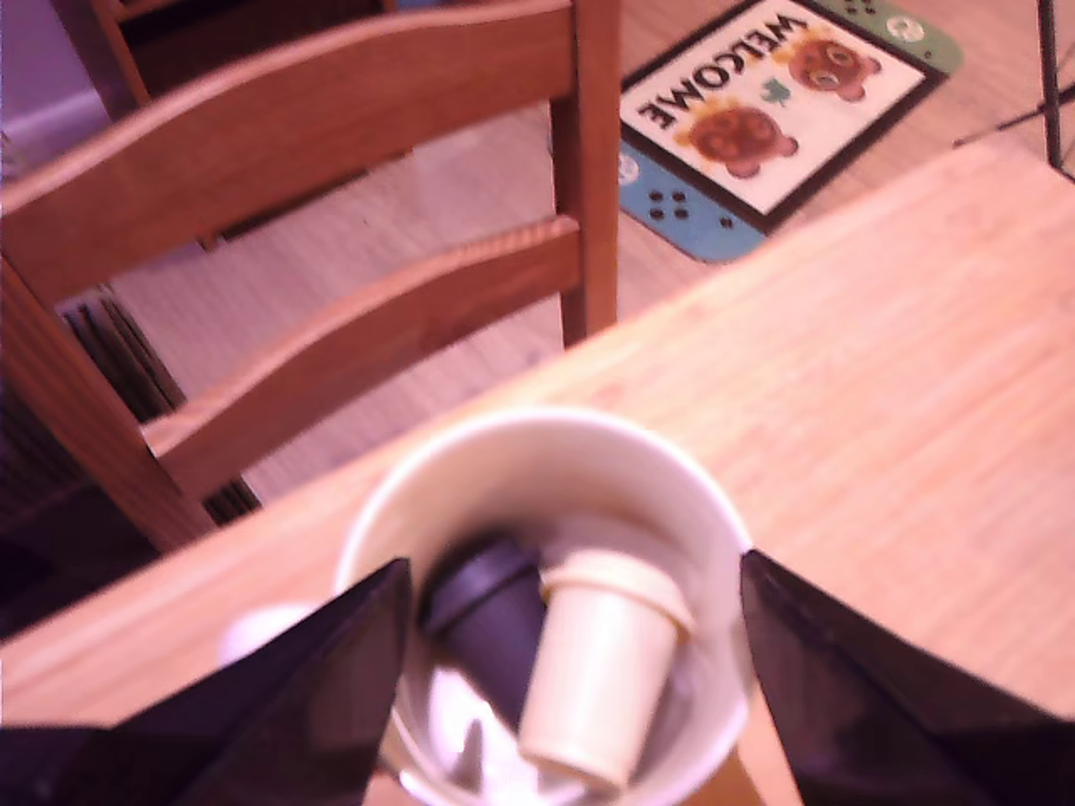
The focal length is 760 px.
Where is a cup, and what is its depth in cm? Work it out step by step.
Position in the image: (617, 620)
Edge pixels: (550, 767), (637, 559)
Apparent size = sqrt((637 - 550)^2 + (767 - 559)^2) = 225 px
Actual size ≈ 4.5 cm
Depth = focal length * actual size / apparent size = 760 * 4.5 / 225 = 15.2 cm
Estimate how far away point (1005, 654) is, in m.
0.219
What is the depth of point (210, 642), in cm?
21.2
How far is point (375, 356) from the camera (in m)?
0.436
